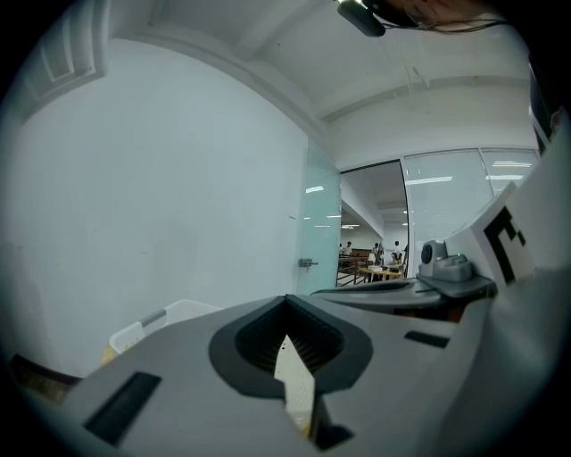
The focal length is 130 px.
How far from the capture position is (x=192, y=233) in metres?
0.68

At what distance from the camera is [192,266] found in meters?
0.67

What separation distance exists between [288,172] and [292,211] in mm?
370

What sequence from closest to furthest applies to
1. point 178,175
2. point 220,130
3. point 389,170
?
point 178,175
point 220,130
point 389,170

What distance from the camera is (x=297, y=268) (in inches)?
51.46

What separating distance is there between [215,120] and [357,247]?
4.58m

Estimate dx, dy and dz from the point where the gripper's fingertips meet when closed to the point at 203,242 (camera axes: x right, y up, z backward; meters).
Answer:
(-0.484, -0.023, -0.615)

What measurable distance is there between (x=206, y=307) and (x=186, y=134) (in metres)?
0.93

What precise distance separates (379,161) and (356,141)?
0.55 meters

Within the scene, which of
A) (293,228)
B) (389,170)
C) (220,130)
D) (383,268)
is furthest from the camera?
(383,268)

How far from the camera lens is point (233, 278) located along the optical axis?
85.1 centimetres

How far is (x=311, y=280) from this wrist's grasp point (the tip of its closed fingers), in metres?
1.32

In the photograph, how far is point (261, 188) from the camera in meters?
1.01

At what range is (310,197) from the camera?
4.505ft

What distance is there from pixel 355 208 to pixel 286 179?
2443 millimetres

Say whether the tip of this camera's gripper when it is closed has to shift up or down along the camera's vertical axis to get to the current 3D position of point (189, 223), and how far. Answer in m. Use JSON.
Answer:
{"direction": "up", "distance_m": 0.086}

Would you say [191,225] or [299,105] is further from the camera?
[299,105]

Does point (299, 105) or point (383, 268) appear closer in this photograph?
point (299, 105)

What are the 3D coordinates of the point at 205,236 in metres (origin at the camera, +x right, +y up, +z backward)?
(-0.469, -0.040, -0.735)

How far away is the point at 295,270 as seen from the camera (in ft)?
4.23

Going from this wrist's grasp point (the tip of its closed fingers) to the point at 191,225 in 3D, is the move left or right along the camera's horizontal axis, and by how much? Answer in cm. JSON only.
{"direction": "left", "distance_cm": 53.6}

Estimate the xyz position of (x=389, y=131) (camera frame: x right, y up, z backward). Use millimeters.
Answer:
(1548, 1448, -1431)

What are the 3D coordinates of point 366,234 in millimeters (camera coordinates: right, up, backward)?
(2608, -157, -3932)

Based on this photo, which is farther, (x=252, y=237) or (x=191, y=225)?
(x=252, y=237)

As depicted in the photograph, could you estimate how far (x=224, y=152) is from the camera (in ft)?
2.61

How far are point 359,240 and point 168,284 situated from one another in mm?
4605

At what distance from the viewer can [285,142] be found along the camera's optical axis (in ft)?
3.90
